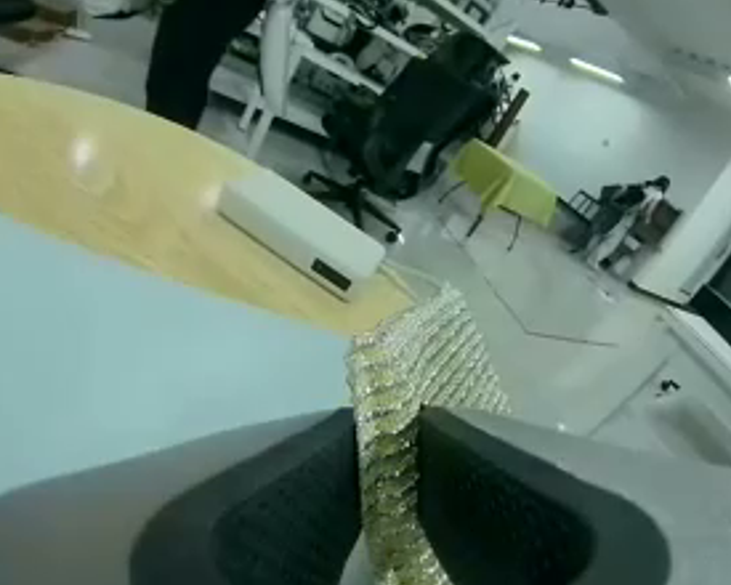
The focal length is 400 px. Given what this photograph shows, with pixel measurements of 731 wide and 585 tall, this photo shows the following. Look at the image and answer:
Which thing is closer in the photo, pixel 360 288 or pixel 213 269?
pixel 213 269

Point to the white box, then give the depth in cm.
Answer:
[307, 232], 31.0 cm

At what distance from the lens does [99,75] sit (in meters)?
1.99

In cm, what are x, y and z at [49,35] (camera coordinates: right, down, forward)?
(-213.7, -156.2, 193.1)

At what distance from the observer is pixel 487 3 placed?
2630 mm

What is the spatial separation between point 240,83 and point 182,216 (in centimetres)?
274.9

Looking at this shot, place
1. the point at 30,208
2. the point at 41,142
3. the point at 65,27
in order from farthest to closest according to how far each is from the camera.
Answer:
1. the point at 65,27
2. the point at 41,142
3. the point at 30,208

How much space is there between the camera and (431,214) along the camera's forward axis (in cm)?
314.6

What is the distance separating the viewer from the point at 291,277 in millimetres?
311

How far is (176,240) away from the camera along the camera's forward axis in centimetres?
27.2

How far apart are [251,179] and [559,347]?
8.274 ft

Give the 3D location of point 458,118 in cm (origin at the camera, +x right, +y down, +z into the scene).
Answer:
(41.6, -77.2, 164.6)

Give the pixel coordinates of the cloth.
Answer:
(413, 440)

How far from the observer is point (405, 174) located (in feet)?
5.88

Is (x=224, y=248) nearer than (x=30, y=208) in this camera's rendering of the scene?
No

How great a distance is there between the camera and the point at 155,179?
0.994ft

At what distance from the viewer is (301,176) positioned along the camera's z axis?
7.936 feet

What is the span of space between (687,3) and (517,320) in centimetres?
342.4

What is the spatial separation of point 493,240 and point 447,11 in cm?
195.2
